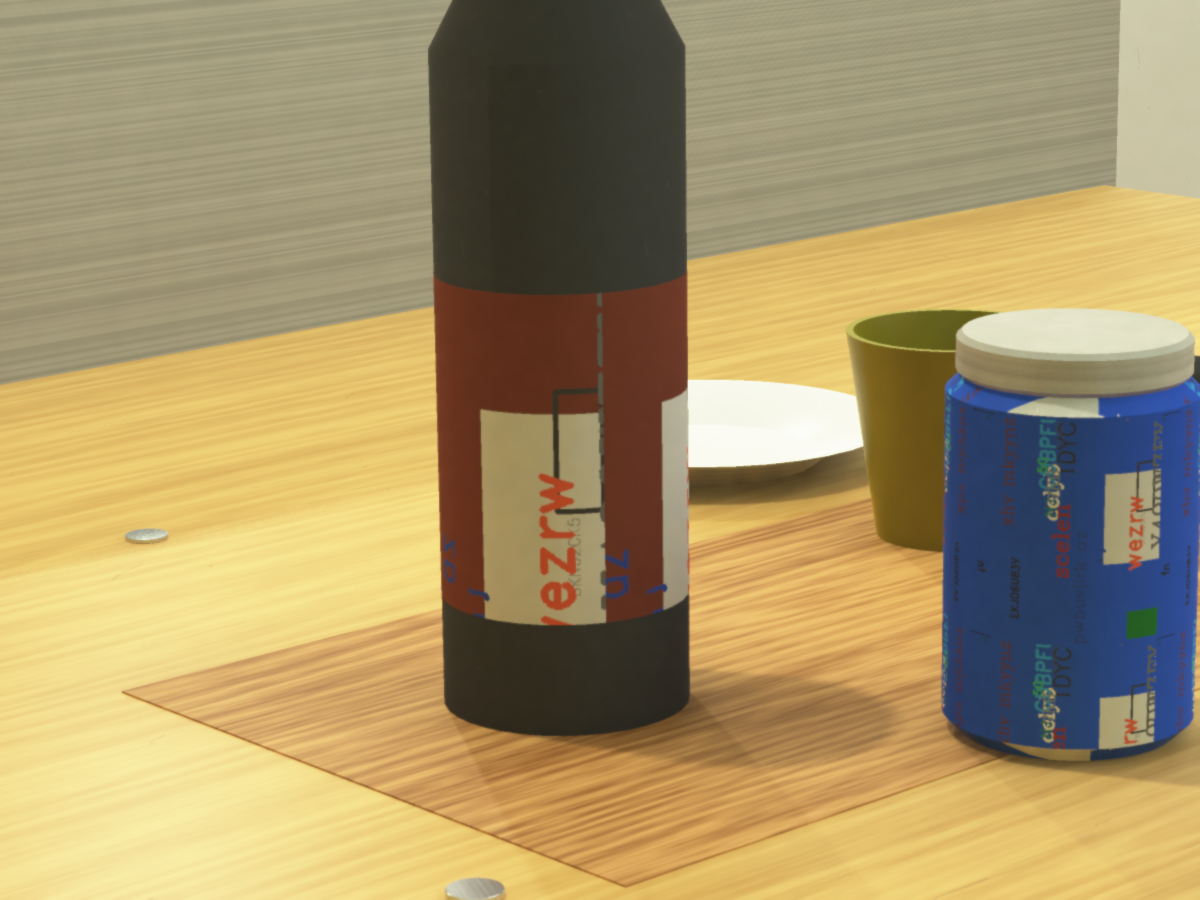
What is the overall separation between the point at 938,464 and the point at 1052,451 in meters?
0.272

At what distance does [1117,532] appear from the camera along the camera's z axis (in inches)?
43.03

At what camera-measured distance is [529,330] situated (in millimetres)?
1116

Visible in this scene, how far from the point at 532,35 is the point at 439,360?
4.82 inches

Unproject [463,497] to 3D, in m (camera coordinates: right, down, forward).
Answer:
(-0.047, 0.016, 1.145)

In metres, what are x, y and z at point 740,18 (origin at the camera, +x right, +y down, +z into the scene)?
(0.085, -0.262, 2.022)

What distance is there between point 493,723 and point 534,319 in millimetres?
146

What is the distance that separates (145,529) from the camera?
1420mm

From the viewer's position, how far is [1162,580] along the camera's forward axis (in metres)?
1.105

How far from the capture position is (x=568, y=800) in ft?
3.562

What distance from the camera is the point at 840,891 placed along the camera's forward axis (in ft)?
3.300

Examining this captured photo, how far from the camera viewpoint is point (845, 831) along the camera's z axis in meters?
1.056

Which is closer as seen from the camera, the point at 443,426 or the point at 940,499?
the point at 443,426

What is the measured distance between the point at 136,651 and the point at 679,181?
289 mm

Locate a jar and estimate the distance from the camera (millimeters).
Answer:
(1071, 533), 1092 millimeters

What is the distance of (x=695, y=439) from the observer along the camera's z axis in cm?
155.7

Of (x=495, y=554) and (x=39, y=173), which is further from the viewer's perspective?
(x=39, y=173)

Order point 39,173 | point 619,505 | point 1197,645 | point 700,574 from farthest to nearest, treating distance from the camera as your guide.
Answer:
1. point 39,173
2. point 700,574
3. point 1197,645
4. point 619,505
